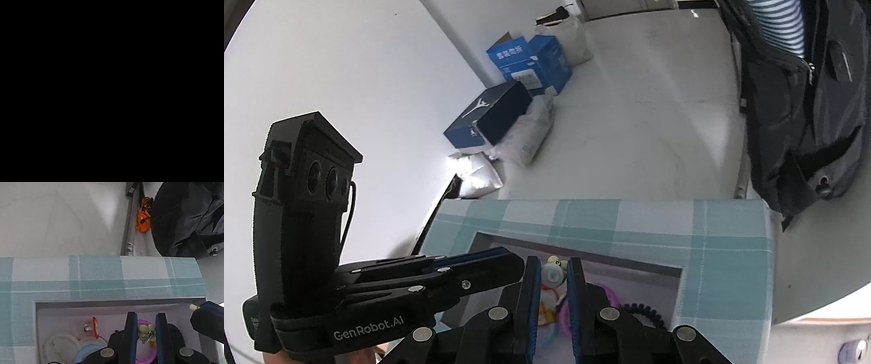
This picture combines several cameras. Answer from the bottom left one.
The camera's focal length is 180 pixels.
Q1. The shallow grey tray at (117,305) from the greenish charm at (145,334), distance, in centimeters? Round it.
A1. 5 centimeters

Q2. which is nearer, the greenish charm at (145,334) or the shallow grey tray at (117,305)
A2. The greenish charm

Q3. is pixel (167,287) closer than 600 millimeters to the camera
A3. Yes

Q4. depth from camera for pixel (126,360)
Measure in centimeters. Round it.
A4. 8 centimeters

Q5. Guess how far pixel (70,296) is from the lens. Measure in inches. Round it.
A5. 8 inches

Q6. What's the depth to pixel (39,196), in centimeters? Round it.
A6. 78 centimeters

